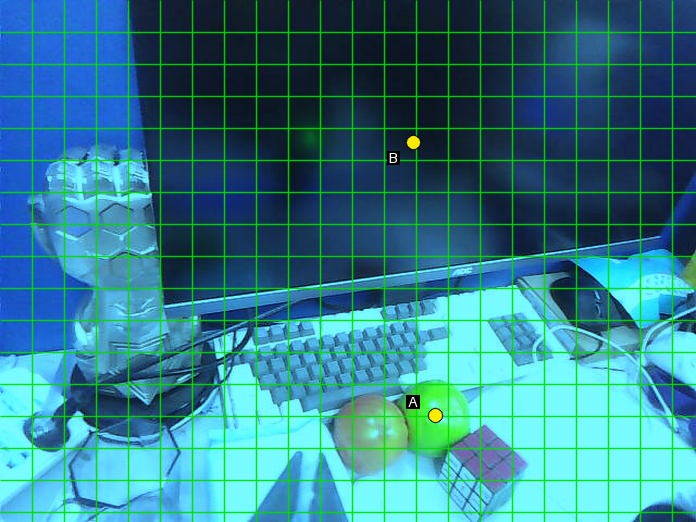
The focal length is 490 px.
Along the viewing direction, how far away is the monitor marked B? Around 0.414 m.
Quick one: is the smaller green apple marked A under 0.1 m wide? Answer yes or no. Yes.
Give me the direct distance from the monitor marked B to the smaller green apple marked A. Around 0.274 m.
